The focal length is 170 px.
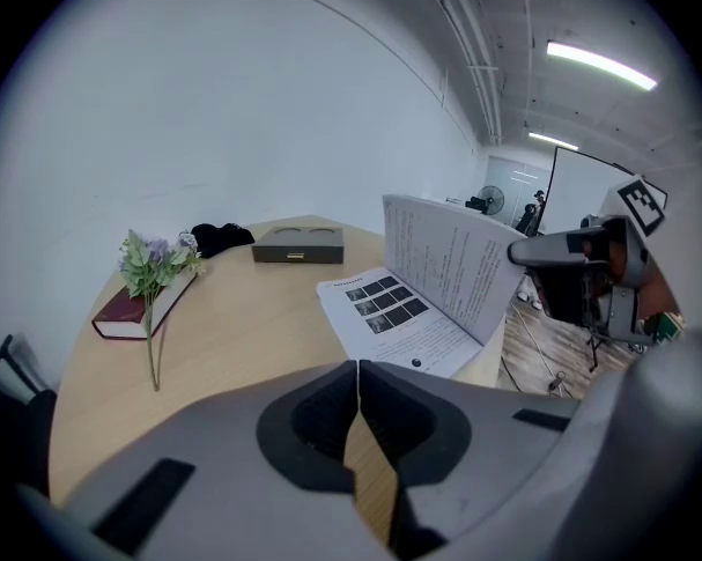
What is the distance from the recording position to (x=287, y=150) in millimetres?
737

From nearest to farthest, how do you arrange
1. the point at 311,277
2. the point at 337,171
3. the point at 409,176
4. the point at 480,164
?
the point at 311,277 < the point at 337,171 < the point at 409,176 < the point at 480,164

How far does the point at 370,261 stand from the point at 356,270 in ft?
0.216

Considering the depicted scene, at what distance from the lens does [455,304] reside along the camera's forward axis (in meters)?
0.248

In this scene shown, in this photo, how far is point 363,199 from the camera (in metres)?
1.290

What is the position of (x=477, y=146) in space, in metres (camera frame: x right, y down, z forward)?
(3.106, -3.325, 3.058)

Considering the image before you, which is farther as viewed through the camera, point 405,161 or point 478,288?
point 405,161

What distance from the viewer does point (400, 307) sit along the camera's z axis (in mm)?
290

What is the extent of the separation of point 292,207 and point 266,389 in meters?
1.002

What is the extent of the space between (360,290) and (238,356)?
0.748 ft

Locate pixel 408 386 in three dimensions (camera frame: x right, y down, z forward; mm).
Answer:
(27, 50, 71)

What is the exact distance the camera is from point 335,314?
284 mm

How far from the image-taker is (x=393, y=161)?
1.342 meters

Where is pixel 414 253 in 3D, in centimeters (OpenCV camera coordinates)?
(11.3, -4.7, 29.8)

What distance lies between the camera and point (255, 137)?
0.599m

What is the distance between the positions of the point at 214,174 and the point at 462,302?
951 mm

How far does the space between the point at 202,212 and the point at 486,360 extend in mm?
1023

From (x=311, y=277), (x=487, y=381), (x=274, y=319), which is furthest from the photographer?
(x=311, y=277)

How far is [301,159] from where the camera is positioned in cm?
80.9

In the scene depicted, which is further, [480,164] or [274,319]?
[480,164]

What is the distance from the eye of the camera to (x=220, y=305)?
0.929 ft

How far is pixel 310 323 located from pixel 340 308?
0.056m

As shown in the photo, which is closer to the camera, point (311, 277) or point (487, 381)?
point (487, 381)
